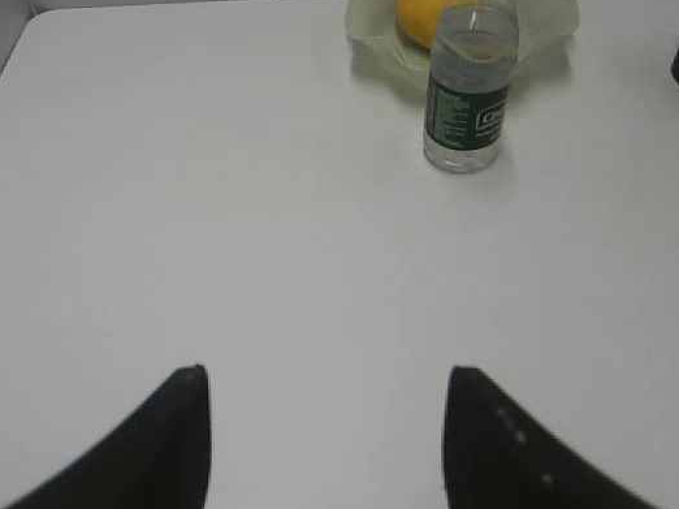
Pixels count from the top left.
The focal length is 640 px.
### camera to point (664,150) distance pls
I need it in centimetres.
Maybe 51.6 centimeters.

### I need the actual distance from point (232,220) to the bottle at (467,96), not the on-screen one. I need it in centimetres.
roughly 19.1 centimeters

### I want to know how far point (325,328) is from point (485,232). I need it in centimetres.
Just about 14.0 centimeters.

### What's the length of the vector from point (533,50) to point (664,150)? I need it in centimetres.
The distance is about 12.8 centimeters.

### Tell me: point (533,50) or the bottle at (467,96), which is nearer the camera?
The bottle at (467,96) is nearer.

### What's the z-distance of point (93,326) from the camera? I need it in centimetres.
The camera is 41.7 centimeters from point (93,326).

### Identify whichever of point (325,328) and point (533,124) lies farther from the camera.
It would be point (533,124).

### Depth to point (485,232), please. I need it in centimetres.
46.3 centimeters.

